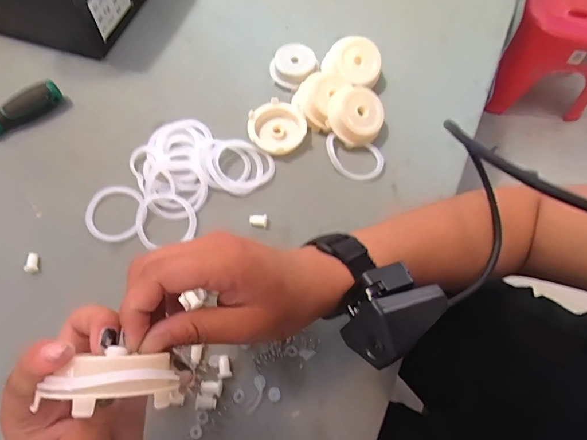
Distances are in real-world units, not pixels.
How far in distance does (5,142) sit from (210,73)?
0.235 m

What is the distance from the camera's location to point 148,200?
349 mm

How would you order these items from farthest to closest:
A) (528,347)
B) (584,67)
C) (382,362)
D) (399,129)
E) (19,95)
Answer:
1. (584,67)
2. (399,129)
3. (528,347)
4. (19,95)
5. (382,362)

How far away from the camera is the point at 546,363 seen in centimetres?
41.0

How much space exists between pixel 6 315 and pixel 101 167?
163mm

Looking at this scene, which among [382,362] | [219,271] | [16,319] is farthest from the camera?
[16,319]

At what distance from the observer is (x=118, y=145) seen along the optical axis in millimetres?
391

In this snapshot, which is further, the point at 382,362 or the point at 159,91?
the point at 159,91

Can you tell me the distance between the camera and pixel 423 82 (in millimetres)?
560

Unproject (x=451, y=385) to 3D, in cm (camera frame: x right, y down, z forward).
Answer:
(18.0, 19.0, 45.2)

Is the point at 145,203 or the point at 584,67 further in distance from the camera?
the point at 584,67

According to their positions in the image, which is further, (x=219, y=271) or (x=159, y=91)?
(x=159, y=91)

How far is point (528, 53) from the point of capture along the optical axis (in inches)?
42.45

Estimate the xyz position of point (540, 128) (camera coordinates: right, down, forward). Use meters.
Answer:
(0.775, -0.290, 1.267)

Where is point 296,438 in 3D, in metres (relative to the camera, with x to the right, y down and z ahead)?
(0.001, 0.164, 0.284)

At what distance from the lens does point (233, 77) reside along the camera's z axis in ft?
1.428

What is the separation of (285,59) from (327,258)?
26.5 centimetres

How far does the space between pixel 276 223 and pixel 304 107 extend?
12.3cm

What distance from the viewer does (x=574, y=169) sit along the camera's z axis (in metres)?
1.386

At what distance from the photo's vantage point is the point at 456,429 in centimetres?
44.7

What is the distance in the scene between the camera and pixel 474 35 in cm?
50.7

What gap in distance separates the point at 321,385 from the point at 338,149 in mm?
222

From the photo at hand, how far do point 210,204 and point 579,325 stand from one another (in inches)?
14.70
